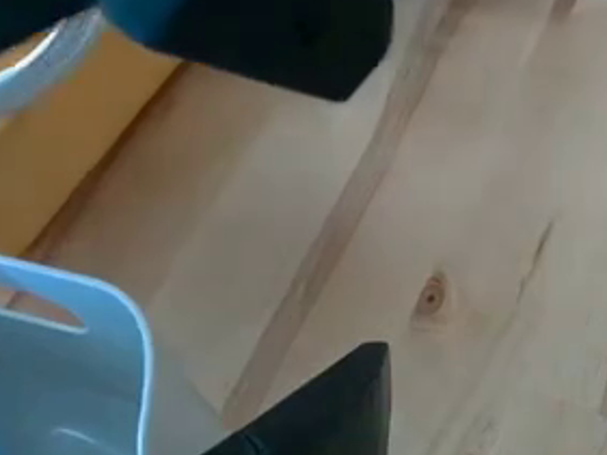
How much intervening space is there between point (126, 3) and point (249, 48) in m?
0.021

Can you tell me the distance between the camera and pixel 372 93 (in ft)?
0.932

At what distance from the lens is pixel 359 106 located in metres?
0.282

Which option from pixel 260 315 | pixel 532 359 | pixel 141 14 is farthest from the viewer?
pixel 260 315

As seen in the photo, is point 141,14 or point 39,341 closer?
point 141,14

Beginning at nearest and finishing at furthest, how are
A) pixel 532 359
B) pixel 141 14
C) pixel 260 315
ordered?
pixel 141 14 → pixel 532 359 → pixel 260 315

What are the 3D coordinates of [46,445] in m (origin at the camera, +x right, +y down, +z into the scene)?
(-0.077, 0.067, 0.232)

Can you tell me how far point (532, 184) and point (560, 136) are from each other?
24 mm

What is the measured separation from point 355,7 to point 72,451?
164 mm

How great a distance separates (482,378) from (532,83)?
12.4 centimetres

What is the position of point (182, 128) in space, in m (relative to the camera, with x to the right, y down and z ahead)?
(-0.046, -0.040, 0.300)

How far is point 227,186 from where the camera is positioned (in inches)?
10.89

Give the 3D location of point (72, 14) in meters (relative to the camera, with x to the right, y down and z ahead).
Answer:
(-0.061, -0.058, 0.210)

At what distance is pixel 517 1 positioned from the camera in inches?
11.52

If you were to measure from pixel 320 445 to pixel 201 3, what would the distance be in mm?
79

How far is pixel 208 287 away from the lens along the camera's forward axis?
0.253 meters

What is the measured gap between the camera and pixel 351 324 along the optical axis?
230 millimetres

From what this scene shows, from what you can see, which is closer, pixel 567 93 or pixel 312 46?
pixel 312 46

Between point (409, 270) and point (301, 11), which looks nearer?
point (301, 11)

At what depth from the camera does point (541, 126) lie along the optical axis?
25.4 centimetres

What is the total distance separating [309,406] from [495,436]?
0.132 meters

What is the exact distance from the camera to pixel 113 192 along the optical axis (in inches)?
11.38

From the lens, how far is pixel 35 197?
0.895ft
